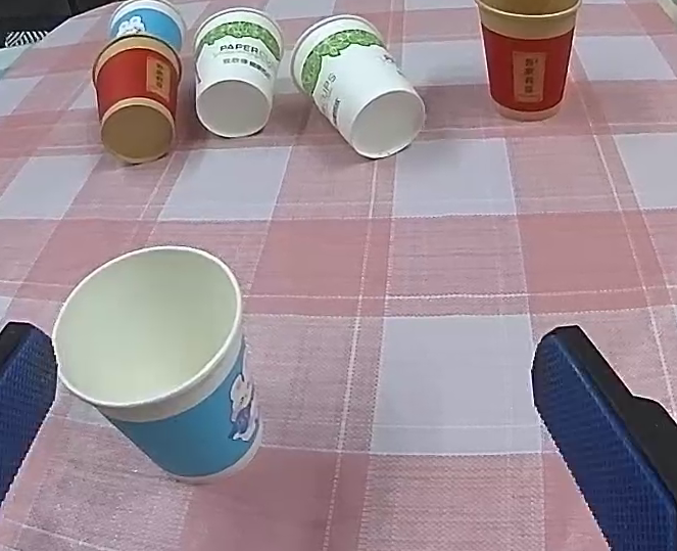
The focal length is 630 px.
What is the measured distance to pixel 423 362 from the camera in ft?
0.968

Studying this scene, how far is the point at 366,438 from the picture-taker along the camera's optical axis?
0.890 ft

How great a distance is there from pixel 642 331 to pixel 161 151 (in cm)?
34.0

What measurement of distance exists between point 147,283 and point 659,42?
0.472 meters

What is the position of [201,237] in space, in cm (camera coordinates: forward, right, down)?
(37.6, -8.3, -2.2)

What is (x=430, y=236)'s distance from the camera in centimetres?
35.2

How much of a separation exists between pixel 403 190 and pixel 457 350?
0.410 ft

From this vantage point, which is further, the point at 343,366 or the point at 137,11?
the point at 137,11

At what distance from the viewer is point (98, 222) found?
39.8 centimetres

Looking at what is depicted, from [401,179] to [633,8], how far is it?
0.342m

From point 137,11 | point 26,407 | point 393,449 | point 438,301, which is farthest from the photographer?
point 137,11

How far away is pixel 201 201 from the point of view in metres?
0.402

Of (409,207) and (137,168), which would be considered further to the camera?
(137,168)

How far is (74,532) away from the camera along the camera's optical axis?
24.7 cm

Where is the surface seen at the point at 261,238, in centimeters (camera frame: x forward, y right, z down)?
(37.0, -4.5, -2.1)

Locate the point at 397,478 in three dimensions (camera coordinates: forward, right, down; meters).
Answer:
(0.255, 0.025, 0.086)

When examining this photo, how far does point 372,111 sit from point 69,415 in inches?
9.75

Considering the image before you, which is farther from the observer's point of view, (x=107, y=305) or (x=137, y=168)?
(x=137, y=168)

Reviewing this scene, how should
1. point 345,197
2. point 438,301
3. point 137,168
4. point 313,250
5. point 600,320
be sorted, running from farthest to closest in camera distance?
point 137,168 → point 345,197 → point 313,250 → point 438,301 → point 600,320

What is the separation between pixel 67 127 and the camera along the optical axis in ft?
1.628

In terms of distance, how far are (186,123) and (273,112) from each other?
0.070 metres

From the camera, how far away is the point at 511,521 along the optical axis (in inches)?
9.21

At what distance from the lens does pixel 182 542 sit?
0.795ft
